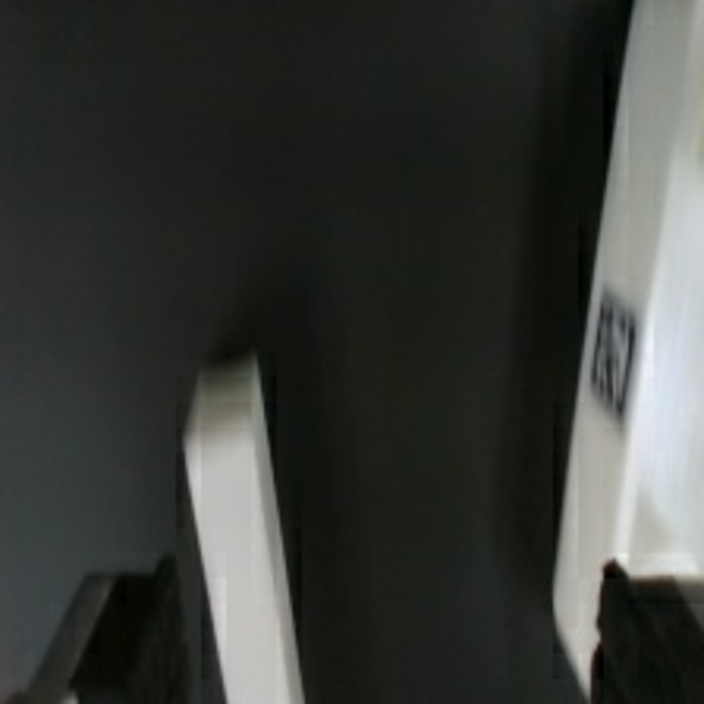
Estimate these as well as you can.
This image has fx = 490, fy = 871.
The range from the camera to point (x=356, y=441) is 0.185 m.
Seen from the camera, point (x=601, y=457) lies at a depth of 0.181 m.
Point (x=253, y=535) and point (x=378, y=469) differ in depth, and the closer of them is point (x=253, y=535).
